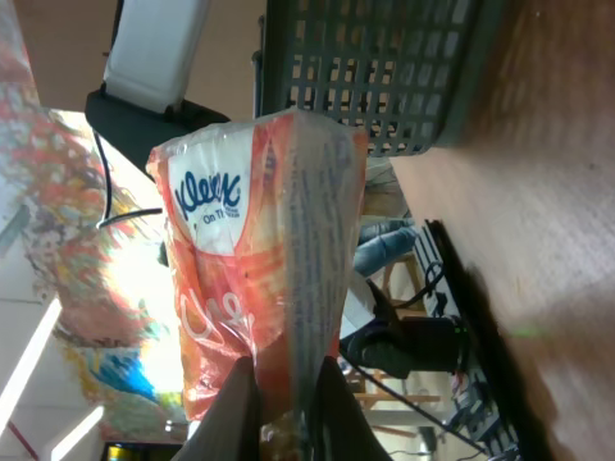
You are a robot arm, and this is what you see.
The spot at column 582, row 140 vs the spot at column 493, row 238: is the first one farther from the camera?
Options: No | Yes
No
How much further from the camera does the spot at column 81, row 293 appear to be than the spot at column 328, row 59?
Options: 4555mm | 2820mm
2820mm
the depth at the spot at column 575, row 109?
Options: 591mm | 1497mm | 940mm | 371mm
371mm
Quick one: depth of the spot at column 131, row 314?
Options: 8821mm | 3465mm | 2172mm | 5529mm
3465mm
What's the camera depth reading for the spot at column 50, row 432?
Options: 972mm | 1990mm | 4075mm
4075mm
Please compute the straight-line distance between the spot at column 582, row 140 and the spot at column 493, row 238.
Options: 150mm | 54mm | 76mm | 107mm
150mm
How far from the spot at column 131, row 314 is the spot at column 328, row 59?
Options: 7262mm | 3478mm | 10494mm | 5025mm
3478mm
